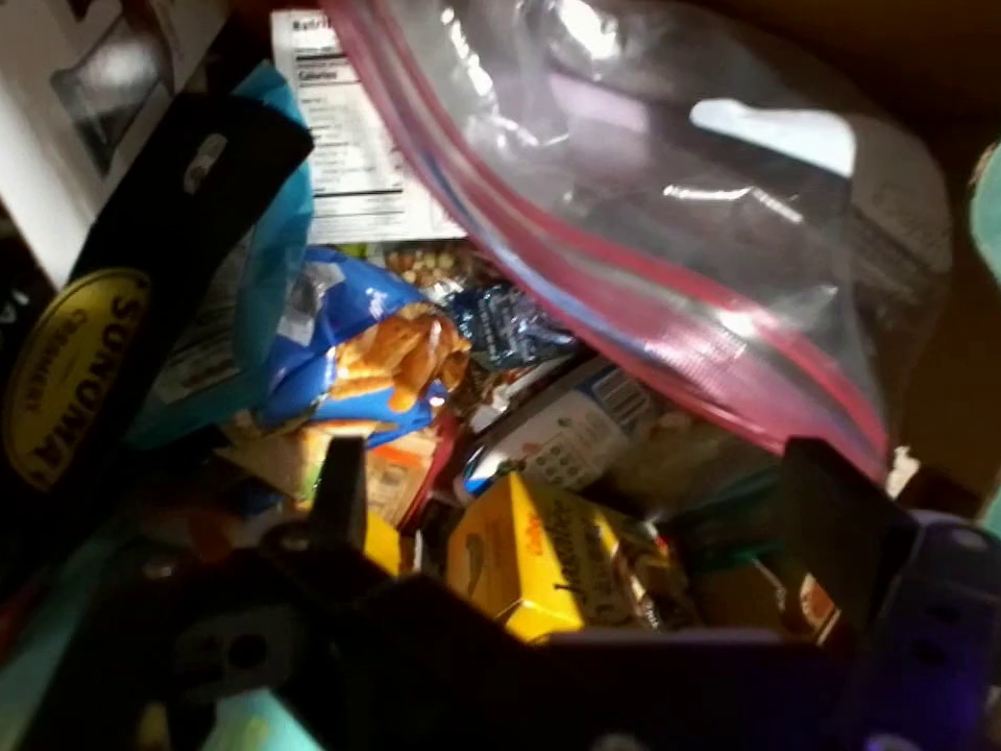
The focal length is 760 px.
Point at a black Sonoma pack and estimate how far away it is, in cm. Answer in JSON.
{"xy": [84, 366], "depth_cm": 29.5}
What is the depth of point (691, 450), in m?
0.46
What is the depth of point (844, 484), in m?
0.14
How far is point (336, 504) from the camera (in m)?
0.13
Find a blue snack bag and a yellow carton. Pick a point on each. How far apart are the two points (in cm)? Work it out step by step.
Blue snack bag: pixel (302, 345), depth ≈ 36.8 cm
Yellow carton: pixel (512, 563), depth ≈ 39.8 cm
Gap in the image plane ≈ 15.3 cm
Depth gap = 39.8 - 36.8 = 3.0 cm
Total distance = √(gap in the image plane² + depth gap²) = √(15.3² + 3.0²) = 15.6 cm
